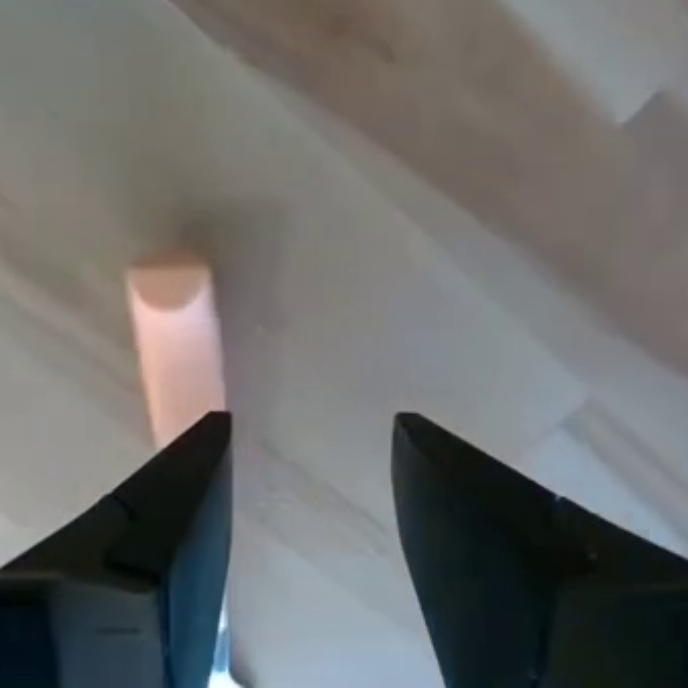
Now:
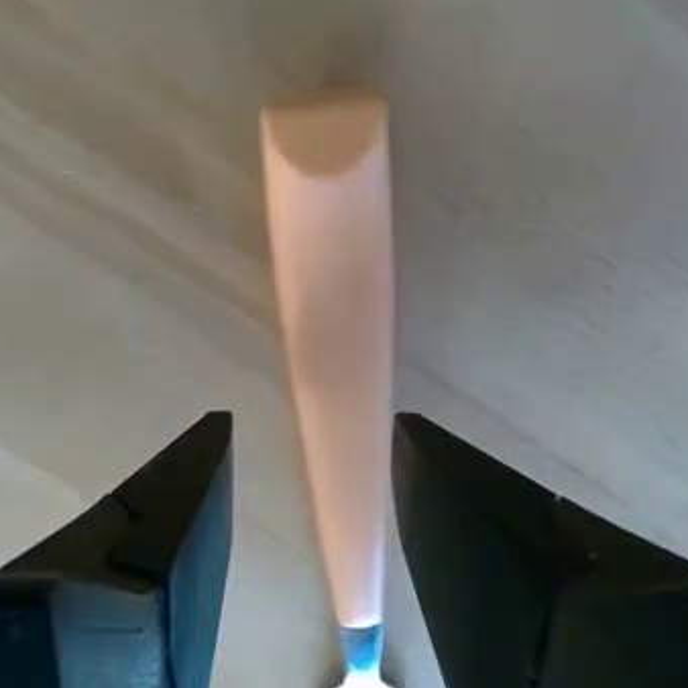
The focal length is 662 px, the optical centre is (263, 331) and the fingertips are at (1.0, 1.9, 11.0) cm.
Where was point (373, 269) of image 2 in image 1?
[208, 376]
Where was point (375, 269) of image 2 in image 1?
[210, 376]
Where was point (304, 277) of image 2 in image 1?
[160, 380]
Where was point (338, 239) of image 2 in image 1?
[181, 354]
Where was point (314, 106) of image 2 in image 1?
[159, 266]
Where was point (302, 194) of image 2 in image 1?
[153, 322]
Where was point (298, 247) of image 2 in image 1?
[153, 358]
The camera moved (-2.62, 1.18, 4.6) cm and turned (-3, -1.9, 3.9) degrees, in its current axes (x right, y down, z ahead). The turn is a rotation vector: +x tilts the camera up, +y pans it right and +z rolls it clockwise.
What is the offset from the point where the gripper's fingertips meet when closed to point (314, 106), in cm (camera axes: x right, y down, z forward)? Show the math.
In image 1: (159, 266)
Lens distortion: small
Without the rotation = (159, 266) rotated by (3, 1.9, -3.9) degrees = (175, 238)
Disparity in x = 175 - 314 = -139 px
Pixels from centre = 175 - 263 = -88 px
Depth = (focal length * move right - pixels from centre * move ahead) / disparity = (662 * (-2.62) - (-88) * 4.6) / (-139) = (-1734.44 - (-404.8)) / (-139) = -1329.64 / (-139) = 9.6 cm
Right of the camera = (x - centre x) * depth / focal length = (314 - 263) * 9.6 / 662 = 0.7 cm
Down from the camera = (y - centre y) * depth / focal length = (106 - 331) * 9.6 / 662 = -3.3 cm
From the fingertips = (right, down, depth) - fingertips = (0.7, -3.3, 9.6) - (1.0, 1.9, 11.0) = (-0.3, -5.2, -1.4) cm
Between the fingers? no
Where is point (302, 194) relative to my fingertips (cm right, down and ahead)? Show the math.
In image 1: (153, 322)
Lens distortion: small
Without the rotation = (153, 322) rotated by (3, 1.9, -3.9) degrees = (174, 294)
Disparity in x = 174 - 302 = -128 px
Pixels from centre = 174 - 263 = -89 px
Depth = (focal length * move right - pixels from centre * move ahead) / disparity = (662 * (-2.62) - (-89) * 4.6) / (-128) = (-1734.44 - (-409.4)) / (-128) = -1325.04 / (-128) = 10.4 cm
Right of the camera = (x - centre x) * depth / focal length = (302 - 263) * 10.4 / 662 = 0.6 cm
Down from the camera = (y - centre y) * depth / focal length = (194 - 331) * 10.4 / 662 = -2.2 cm
From the fingertips = (right, down, depth) - fingertips = (0.6, -2.2, 10.4) - (1.0, 1.9, 11.0) = (-0.4, -4.1, -0.6) cm
Between the fingers? no
